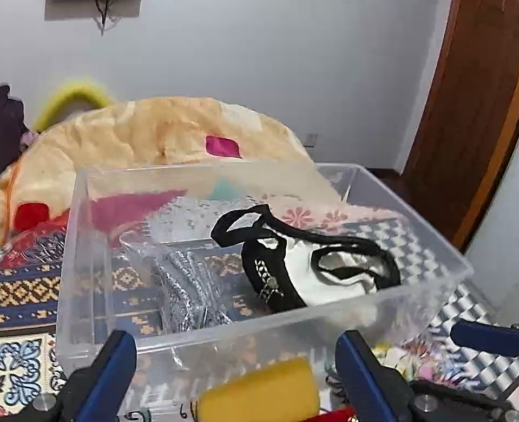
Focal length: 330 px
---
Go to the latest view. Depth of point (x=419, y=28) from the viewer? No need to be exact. Approx. 1.83 meters
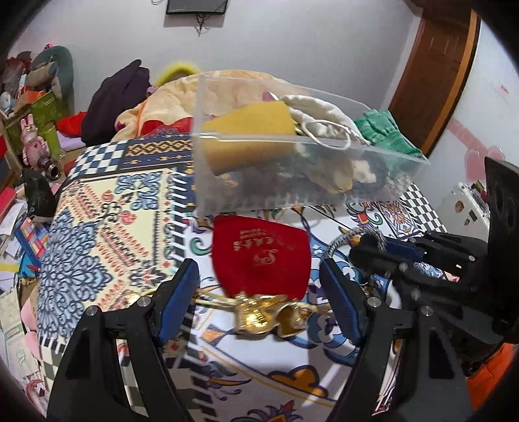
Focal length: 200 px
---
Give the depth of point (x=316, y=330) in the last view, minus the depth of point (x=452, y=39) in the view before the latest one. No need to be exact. -1.67 meters
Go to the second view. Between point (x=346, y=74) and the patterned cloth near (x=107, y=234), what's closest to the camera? The patterned cloth near (x=107, y=234)
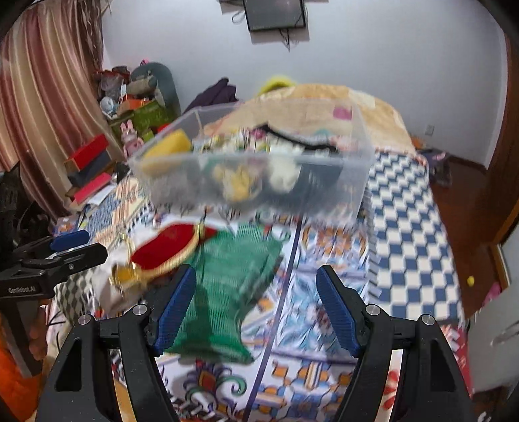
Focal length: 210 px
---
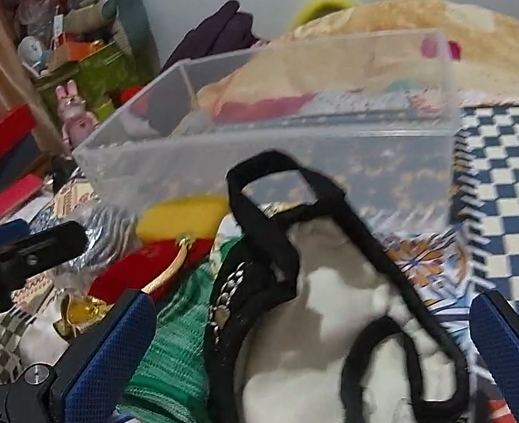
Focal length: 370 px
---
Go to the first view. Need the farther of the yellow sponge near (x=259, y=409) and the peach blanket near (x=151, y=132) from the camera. The peach blanket
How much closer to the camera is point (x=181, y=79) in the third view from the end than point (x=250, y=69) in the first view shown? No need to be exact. 0.95 meters
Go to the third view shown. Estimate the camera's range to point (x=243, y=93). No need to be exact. Approx. 1.46 meters
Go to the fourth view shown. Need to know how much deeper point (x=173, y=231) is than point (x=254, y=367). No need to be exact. Approx. 0.09 meters
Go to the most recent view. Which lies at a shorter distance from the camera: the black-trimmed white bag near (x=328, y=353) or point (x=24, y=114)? The black-trimmed white bag near (x=328, y=353)
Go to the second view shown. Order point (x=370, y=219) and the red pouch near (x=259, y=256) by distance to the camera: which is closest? The red pouch near (x=259, y=256)
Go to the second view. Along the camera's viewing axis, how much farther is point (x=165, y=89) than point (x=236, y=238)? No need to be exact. Approx. 0.46 meters
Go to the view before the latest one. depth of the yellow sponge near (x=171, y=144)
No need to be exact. Approx. 0.21 meters
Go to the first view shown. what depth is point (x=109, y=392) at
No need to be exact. Approx. 0.08 meters
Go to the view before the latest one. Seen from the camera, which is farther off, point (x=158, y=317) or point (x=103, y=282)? Point (x=103, y=282)
